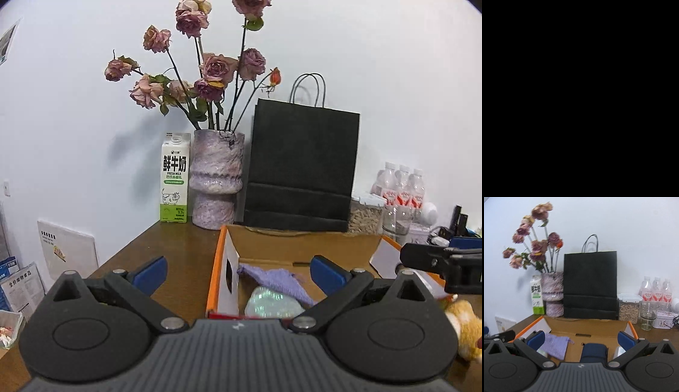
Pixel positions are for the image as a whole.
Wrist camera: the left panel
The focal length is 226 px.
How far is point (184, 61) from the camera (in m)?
0.582
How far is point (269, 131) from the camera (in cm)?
50.5
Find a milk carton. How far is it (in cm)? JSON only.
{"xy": [175, 178], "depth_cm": 56.2}
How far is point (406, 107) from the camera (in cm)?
53.6
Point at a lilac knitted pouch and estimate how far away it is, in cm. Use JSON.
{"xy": [276, 279], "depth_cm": 34.2}
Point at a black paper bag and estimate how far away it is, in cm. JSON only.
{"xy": [303, 166], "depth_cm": 51.2}
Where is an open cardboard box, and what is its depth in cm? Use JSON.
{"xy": [215, 271], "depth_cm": 24.1}
